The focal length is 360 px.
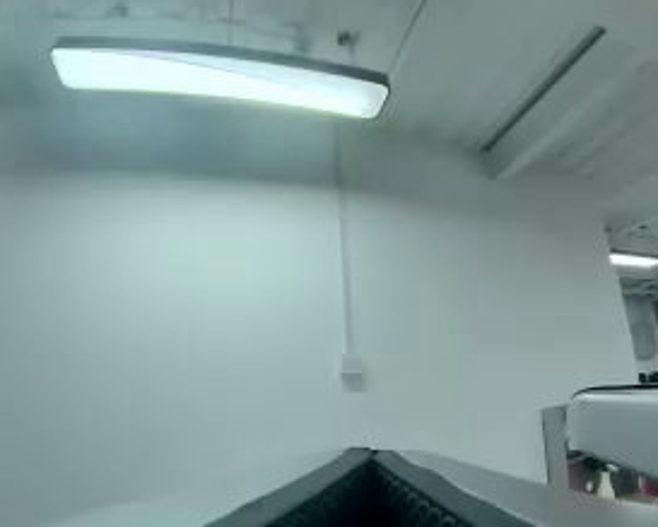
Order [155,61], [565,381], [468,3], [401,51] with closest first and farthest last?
[155,61] < [468,3] < [401,51] < [565,381]

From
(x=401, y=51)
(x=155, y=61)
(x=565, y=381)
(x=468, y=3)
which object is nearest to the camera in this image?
(x=155, y=61)

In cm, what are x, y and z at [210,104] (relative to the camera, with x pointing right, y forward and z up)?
(-60.8, 174.8, 80.7)

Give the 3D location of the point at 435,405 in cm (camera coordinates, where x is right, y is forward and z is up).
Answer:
(47.1, 152.4, -64.4)

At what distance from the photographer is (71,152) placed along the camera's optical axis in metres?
1.524

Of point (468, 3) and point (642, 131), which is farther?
point (642, 131)

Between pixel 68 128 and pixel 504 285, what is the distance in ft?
7.873

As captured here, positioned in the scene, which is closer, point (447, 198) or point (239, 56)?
point (239, 56)

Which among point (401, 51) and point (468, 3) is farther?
point (401, 51)

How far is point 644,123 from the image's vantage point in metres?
1.736

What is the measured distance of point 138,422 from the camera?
1.230 meters

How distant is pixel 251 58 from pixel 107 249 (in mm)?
957

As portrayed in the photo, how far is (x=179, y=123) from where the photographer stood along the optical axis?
5.618 feet

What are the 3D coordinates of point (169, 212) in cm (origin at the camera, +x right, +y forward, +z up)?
(-70.0, 154.6, 22.3)

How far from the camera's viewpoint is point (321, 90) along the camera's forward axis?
1.234 m

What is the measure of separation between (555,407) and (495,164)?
1460 mm

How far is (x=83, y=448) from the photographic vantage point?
3.745 feet

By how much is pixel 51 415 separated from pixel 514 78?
251.4 cm

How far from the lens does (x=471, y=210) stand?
197.3 centimetres

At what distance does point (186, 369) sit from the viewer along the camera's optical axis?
1.343m

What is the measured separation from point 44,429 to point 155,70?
1350 millimetres

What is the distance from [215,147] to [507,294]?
5.568ft

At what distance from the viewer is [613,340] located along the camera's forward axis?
6.361 feet
